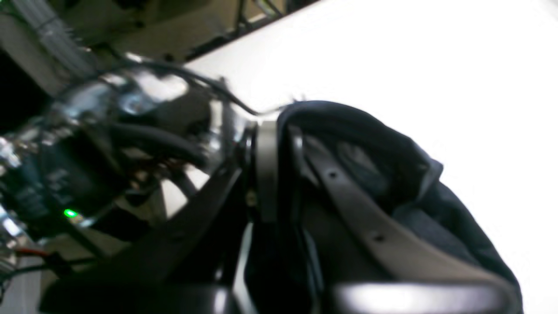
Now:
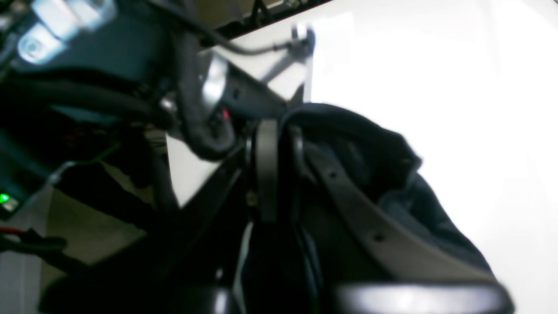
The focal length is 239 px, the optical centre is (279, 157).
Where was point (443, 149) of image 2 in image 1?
[418, 136]
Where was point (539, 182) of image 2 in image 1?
[509, 159]
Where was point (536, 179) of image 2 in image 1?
[506, 156]
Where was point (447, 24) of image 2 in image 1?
[415, 21]
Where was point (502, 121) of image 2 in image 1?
[471, 106]
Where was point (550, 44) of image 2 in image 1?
[511, 32]
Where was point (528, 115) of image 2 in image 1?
[494, 98]
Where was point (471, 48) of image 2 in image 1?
[438, 41]
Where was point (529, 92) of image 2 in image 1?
[493, 77]
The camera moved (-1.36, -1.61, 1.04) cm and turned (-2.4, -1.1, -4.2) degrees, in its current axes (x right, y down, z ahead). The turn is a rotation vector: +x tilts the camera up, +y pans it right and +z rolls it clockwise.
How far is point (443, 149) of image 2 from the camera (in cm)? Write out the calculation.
Match in image 1: (418, 136)
Lens distortion: small
With the camera's turn undone = (418, 136) rotated by (2.4, 1.1, 4.2) degrees = (426, 136)
Parallax in x = 426 - 443 = -17 px
Pixels from centre = 426 - 279 = 147 px
Depth = (focal length × move right - pixels from centre × move ahead) / parallax = (239 × (-1.36) - 147 × 1.04) / (-17) = (-325.04 - 152.88) / (-17) = -477.92 / (-17) = 28.1 cm
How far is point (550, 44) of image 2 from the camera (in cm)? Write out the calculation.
Match in image 1: (511, 32)
Lens distortion: too large to triangulate
Estimated depth ≈ 31.9 cm
